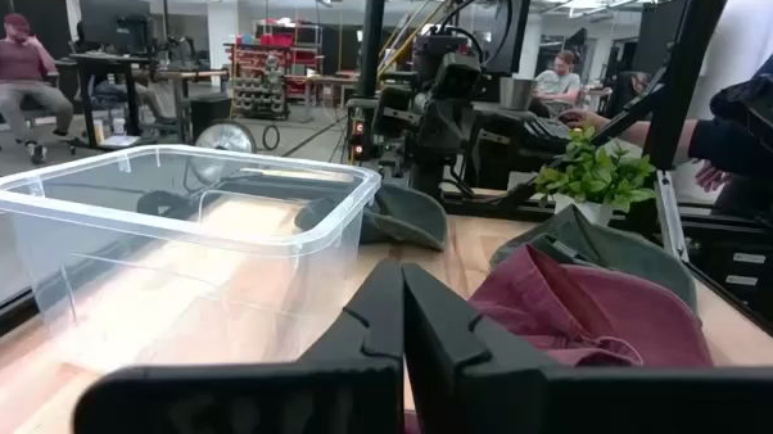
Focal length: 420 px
<question>Hit the maroon cloth at pixel column 596, row 316 sideways toward the nearest side edge of the frame. Which way is that, left or right?
a) left
b) right</question>
<answer>b) right</answer>
<question>Does dragging the maroon cloth at pixel column 596, row 316 leftward take it away from the middle of the image?
a) no
b) yes</question>
<answer>a) no</answer>
